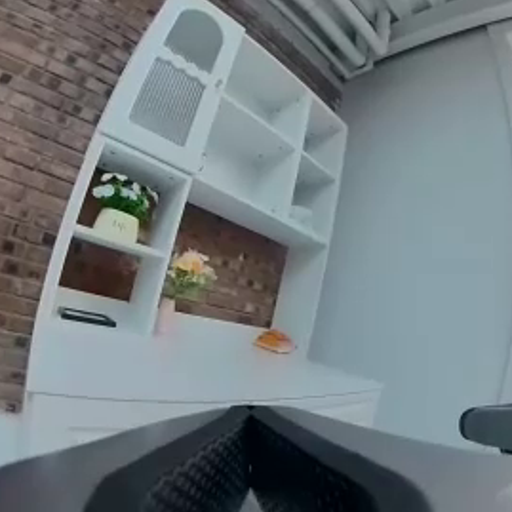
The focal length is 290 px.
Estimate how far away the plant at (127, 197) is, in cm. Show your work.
True size ≈ 15.3 cm
Edges: (101, 185), (151, 208)
Apparent size = sqrt((151 - 101)^2 + (208 - 185)^2) = 55 px
Depth = focal length * true size / apparent size = 290 * 15.3 / 55 = 80.7 cm
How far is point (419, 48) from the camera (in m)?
1.469
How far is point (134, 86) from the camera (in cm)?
68.7
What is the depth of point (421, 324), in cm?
115.2
